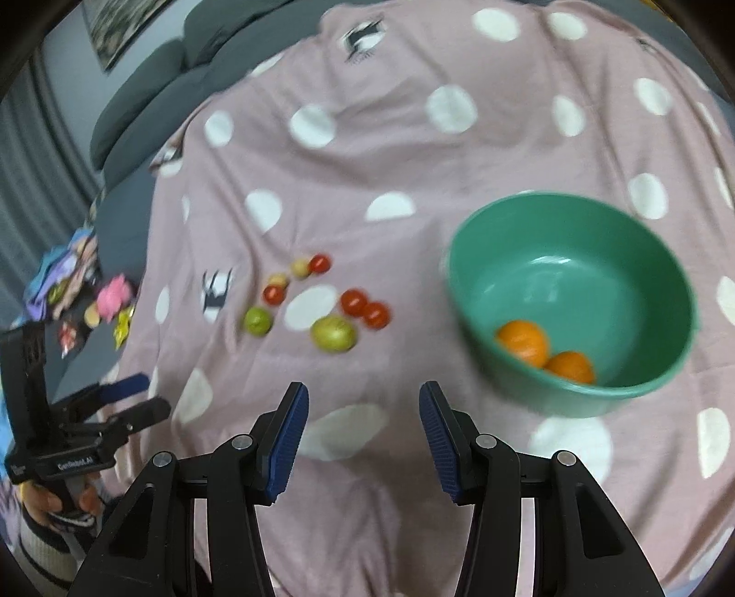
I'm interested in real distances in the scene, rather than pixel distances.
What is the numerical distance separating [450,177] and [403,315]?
236 mm

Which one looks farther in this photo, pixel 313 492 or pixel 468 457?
pixel 313 492

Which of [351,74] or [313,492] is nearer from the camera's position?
[313,492]

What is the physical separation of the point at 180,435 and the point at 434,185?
45.0cm

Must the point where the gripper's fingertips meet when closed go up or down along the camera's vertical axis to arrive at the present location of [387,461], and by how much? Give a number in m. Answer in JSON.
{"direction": "down", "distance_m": 0.054}

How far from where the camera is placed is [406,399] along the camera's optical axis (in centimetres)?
20.3

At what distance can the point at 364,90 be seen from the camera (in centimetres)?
30.2

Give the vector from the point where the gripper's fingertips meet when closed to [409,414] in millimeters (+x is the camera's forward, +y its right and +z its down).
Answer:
(58, 29, 33)

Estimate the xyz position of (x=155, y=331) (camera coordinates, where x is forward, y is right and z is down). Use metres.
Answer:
(0.430, -0.403, 0.032)

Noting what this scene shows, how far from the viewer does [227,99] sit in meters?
0.348

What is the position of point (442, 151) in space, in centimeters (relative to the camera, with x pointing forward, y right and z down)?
(34.2, 10.8, -23.1)

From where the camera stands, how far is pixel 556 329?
21.0 cm

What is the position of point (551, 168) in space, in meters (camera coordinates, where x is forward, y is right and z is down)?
(0.314, 0.276, -0.218)

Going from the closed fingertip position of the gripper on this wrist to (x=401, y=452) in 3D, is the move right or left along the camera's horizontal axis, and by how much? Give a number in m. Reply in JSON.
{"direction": "right", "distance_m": 0.020}

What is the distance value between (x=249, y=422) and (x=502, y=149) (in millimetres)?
463

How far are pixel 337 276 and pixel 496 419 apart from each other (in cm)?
25.7

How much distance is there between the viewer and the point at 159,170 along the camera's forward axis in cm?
44.7

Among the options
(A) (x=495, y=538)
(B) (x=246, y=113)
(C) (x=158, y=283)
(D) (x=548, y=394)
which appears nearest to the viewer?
(A) (x=495, y=538)

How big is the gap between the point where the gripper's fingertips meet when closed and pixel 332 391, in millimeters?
122

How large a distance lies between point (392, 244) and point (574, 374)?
0.845 feet

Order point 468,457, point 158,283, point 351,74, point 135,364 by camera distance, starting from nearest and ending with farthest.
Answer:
point 468,457 → point 351,74 → point 135,364 → point 158,283

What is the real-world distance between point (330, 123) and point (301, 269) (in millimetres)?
220

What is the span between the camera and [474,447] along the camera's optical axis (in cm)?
7.3

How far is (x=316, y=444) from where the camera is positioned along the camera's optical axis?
17.9 centimetres

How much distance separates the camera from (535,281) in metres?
0.244

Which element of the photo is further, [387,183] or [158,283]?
[158,283]

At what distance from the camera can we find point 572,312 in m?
0.214
